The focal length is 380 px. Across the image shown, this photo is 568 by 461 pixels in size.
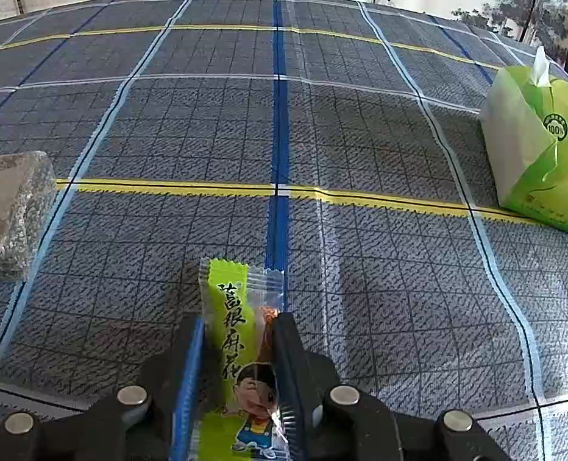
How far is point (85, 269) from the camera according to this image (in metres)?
0.137

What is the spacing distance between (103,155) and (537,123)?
9.24 inches

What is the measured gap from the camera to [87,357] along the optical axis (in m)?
0.114

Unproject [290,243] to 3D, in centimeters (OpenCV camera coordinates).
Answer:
(0.3, 0.6, 15.6)

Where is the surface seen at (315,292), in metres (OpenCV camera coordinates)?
(0.012, 0.024, 0.142)

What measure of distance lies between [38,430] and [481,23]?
47.50 inches

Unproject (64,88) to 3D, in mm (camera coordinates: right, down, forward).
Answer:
(-158, -105, 226)

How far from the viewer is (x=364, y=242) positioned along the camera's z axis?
0.161 m

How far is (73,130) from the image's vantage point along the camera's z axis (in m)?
0.195

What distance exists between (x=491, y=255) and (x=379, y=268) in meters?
0.064

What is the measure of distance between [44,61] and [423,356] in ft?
1.158

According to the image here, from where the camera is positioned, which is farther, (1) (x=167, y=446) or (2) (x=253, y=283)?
(2) (x=253, y=283)

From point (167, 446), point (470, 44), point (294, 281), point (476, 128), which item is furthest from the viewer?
point (470, 44)

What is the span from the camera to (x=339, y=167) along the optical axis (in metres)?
0.191

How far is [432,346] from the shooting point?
13.0 centimetres

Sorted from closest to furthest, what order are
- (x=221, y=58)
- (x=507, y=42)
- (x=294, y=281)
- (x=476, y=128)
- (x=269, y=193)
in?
(x=294, y=281) → (x=269, y=193) → (x=476, y=128) → (x=221, y=58) → (x=507, y=42)

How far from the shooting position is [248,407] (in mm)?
99

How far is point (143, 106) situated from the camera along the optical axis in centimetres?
21.3

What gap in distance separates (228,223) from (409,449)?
117 mm

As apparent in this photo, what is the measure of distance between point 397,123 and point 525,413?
0.592 feet

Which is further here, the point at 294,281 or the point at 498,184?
the point at 498,184

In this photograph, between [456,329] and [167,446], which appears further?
[456,329]

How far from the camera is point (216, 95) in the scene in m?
0.226
